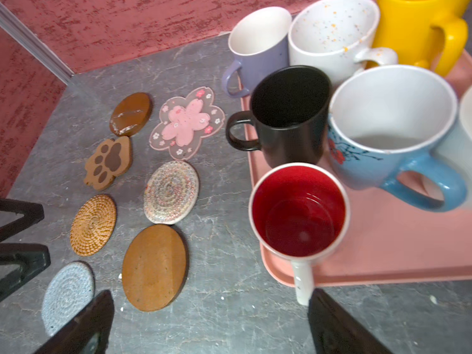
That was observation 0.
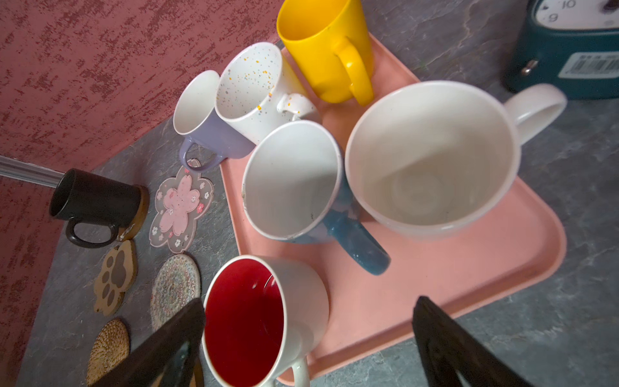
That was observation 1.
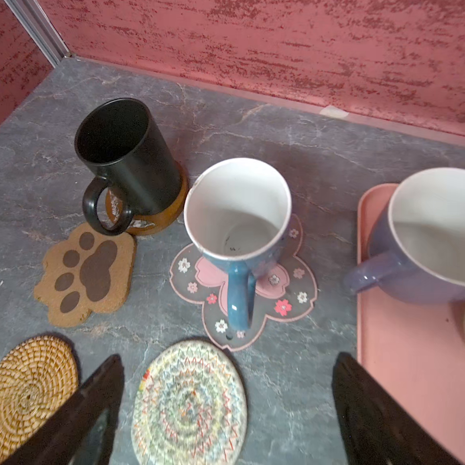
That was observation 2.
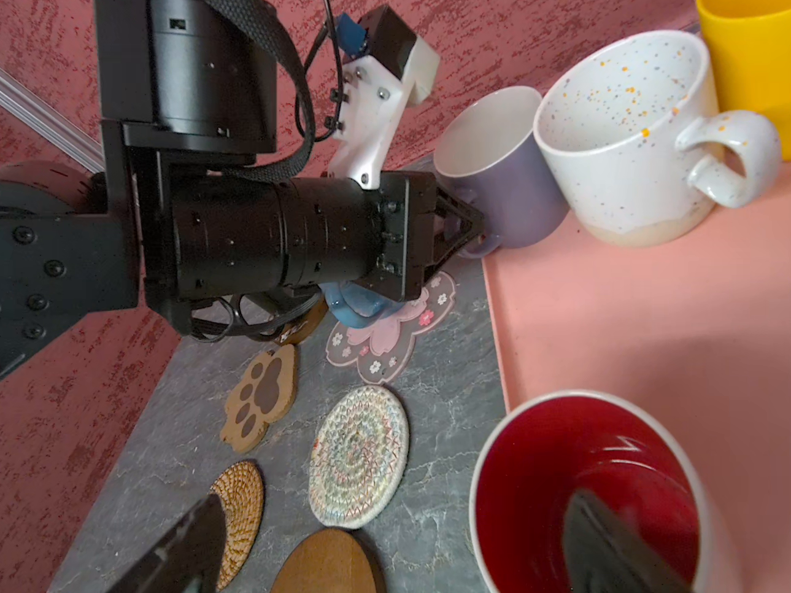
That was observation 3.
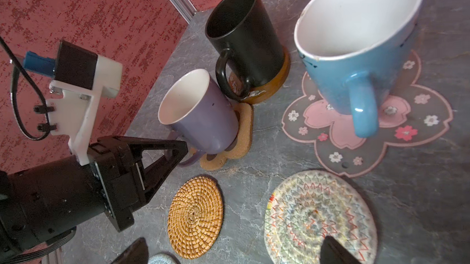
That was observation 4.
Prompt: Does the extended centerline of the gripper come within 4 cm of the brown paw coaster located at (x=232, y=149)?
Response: Nope

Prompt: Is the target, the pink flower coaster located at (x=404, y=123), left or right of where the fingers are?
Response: Right

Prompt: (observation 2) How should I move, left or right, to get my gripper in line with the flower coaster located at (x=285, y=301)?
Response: Right

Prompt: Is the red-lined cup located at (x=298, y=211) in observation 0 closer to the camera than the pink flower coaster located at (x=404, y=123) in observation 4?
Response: Nope

